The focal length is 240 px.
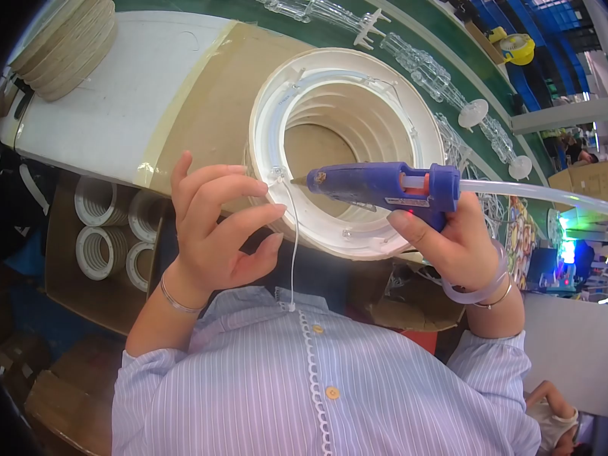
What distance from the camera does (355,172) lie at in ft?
0.47

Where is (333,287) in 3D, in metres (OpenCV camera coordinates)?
(0.074, 0.153, 0.585)

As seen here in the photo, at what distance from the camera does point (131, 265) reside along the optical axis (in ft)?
2.65

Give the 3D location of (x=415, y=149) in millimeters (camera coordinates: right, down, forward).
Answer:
(131, -95, 246)

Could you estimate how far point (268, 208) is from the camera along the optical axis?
158 mm

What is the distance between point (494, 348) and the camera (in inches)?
7.31

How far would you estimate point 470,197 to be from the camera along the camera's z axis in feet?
0.43

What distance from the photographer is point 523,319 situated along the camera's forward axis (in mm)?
189

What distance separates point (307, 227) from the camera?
214 mm

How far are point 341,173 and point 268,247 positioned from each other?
73 millimetres

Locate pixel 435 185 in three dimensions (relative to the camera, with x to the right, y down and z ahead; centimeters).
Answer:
(7.0, -2.3, 11.1)

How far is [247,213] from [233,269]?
5.7 cm

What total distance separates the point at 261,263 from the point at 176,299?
0.347 ft

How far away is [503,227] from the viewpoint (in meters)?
0.56

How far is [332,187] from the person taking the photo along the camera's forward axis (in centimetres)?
15.9
